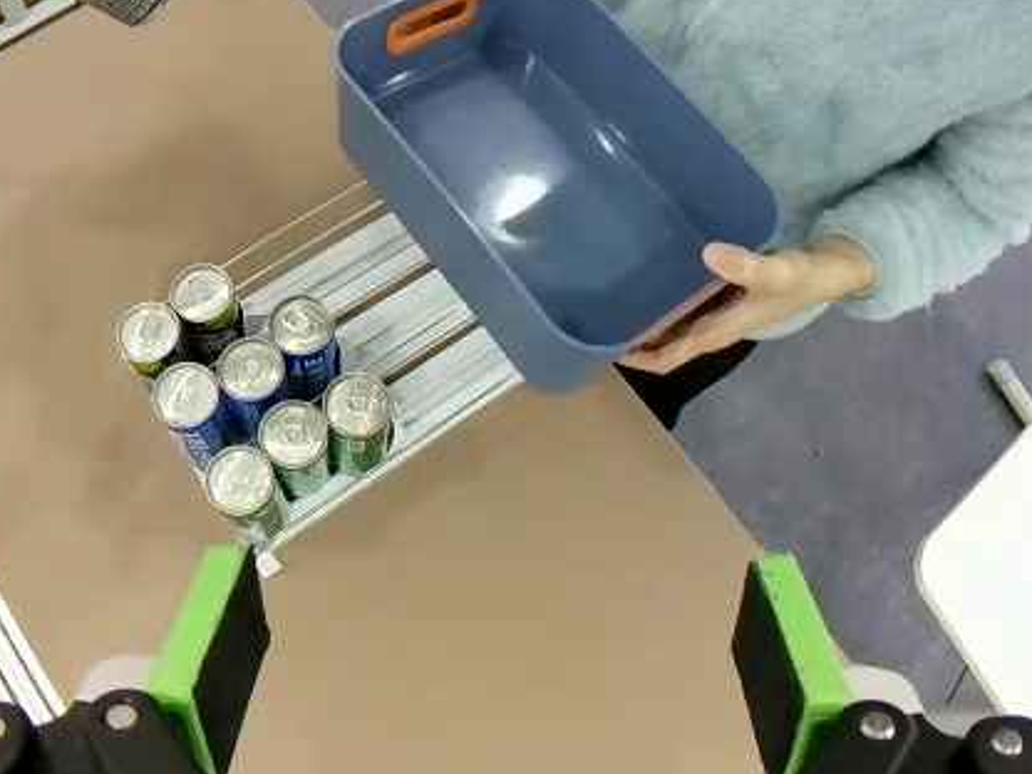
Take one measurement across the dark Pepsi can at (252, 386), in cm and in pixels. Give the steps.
Actual size: about 4.9 cm
Edge pixels: (224, 396), (285, 376)
Apparent size = sqrt((285 - 224)^2 + (396 - 376)^2) = 64 px
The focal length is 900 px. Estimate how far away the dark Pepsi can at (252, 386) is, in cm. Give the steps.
Distance = focal length * actual size / apparent size = 900 * 4.9 / 64 = 68.9 cm
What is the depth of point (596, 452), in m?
0.813
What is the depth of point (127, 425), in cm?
77.1
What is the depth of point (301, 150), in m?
0.905
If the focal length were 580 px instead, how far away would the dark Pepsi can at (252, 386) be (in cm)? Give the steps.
Distance = focal length * actual size / apparent size = 580 * 4.9 / 64 = 44.4 cm
